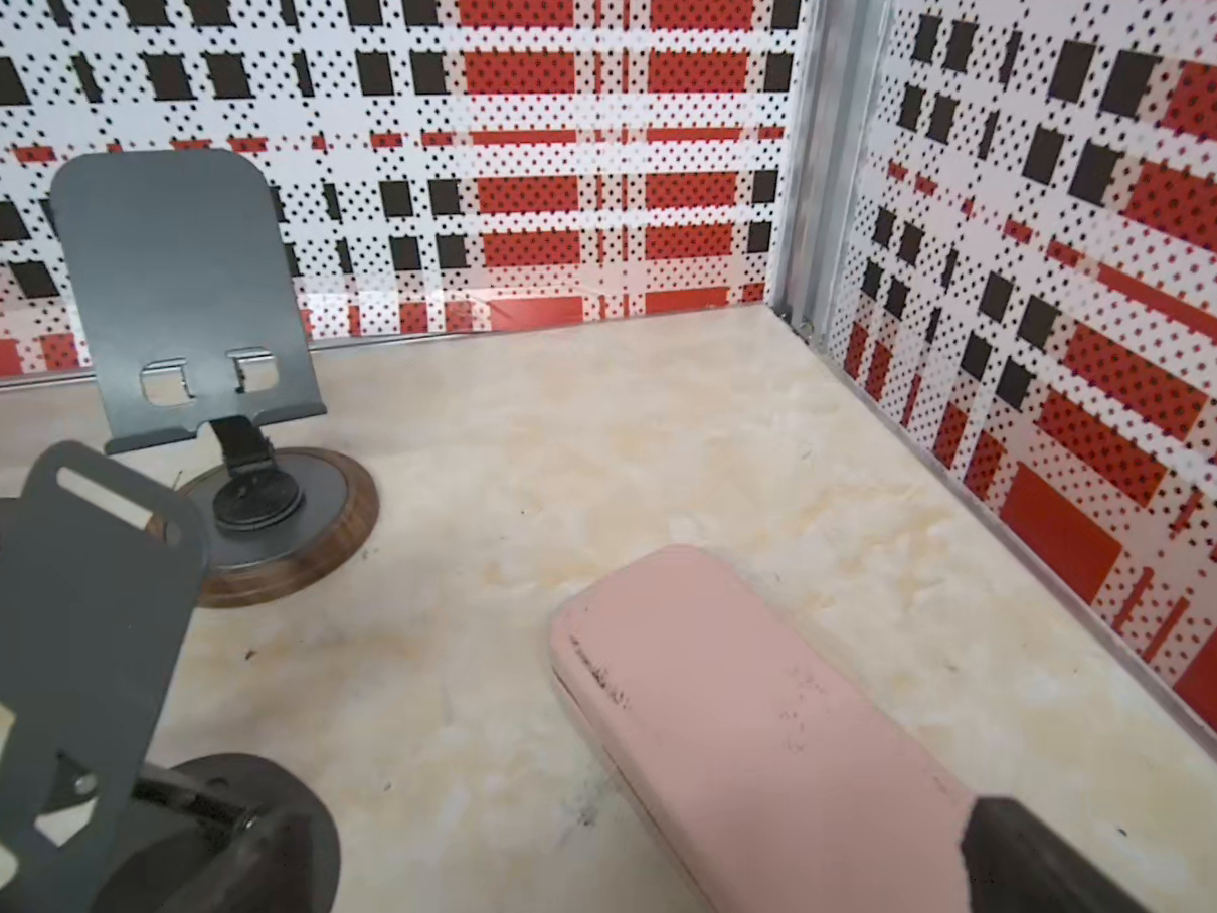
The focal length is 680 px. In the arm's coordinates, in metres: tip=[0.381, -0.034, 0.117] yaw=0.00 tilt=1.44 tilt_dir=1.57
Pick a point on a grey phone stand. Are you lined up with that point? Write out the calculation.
Grey phone stand: at (169, 233)
Going straight down, the gripper lands: below the picture
Gap right in the picture ≈ -0.168 m
Gap up in the picture ≈ 0.200 m
Picture right, in the arm's axes = (cos(yaw), sin(yaw)) = (cos(0.00), sin(0.00)) = (1.000, 0.000)
Picture up, in the arm's axes = (-sin(yaw), cos(yaw)) = (0.000, 1.000)
Move = gap right * picture right + gap up * picture up = -0.168 * (1.000, 0.000) + 0.200 * (0.000, 1.000) = (-0.168, 0.200) m
New position = tip + move = (0.381, -0.034) + (-0.168, 0.200) = (0.213, 0.166) m
Distance to move = sqrt((-0.168)^2 + 0.200^2) = 0.261 m
Lined up (within 0.02 m)? 0.261 >= 0.02, so no
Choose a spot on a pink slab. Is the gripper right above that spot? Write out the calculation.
Pink slab: at (806, 811)
Going straight down, the gripper lands: below the picture
Gap right in the picture ≈ 0.046 m
Gap up in the picture ≈ 0.050 m
Picture right, in the arm's axes = (cos(yaw), sin(yaw)) = (cos(0.00), sin(0.00)) = (1.000, 0.000)
Picture up, in the arm's axes = (-sin(yaw), cos(yaw)) = (0.000, 1.000)
Move = gap right * picture right + gap up * picture up = 0.046 * (1.000, 0.000) + 0.050 * (0.000, 1.000) = (0.046, 0.050) m
New position = tip + move = (0.381, -0.034) + (0.046, 0.050) = (0.427, 0.016) m
Distance to move = sqrt(0.046^2 + 0.050^2) = 0.068 m
Lined up (within 0.02 m)? 0.068 >= 0.02, so no
